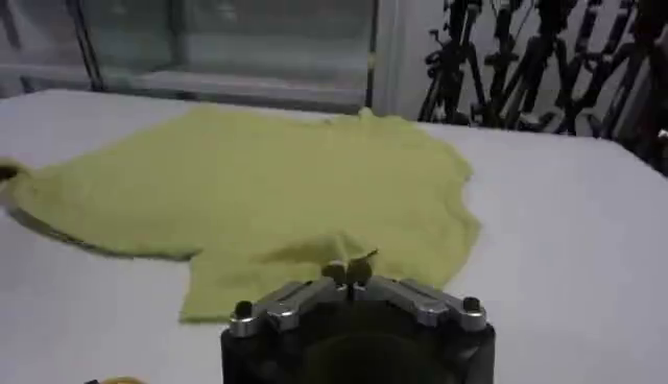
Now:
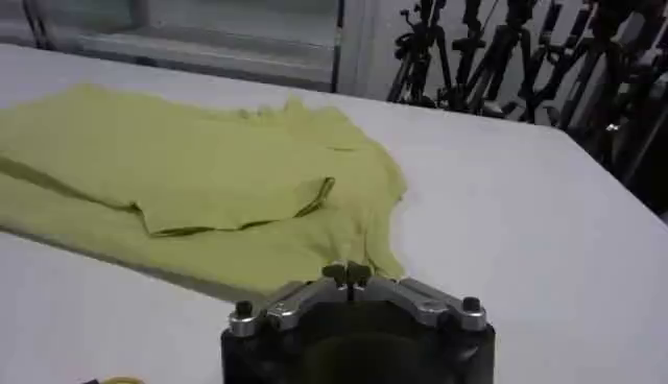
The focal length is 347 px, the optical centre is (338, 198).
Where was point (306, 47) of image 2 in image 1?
[337, 72]
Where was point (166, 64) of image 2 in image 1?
[205, 96]
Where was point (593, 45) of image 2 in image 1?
[635, 49]
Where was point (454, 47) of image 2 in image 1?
[486, 62]
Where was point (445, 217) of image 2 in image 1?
[506, 238]
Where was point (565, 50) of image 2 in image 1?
[603, 57]
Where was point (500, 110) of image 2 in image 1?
[537, 120]
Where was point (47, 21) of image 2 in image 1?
[101, 64]
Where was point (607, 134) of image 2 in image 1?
[658, 140]
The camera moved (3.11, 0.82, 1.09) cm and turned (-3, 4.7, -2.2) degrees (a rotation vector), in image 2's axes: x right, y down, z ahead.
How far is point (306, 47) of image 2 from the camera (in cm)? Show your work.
In image 1: (337, 72)
Lens distortion: small
Corrected for the turn = (337, 72) rotated by (3, -4.7, 2.2) degrees = (313, 50)
Disparity in x = 313 - 306 = 7 px, too small to triangulate
Estimated depth ≈ 133.4 cm
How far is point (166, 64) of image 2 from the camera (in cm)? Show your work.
In image 1: (205, 96)
Lens distortion: small
Corrected for the turn = (205, 96) rotated by (3, -4.7, 2.2) degrees = (173, 66)
Disparity in x = 173 - 166 = 7 px, too small to triangulate
Estimated depth ≈ 149.4 cm
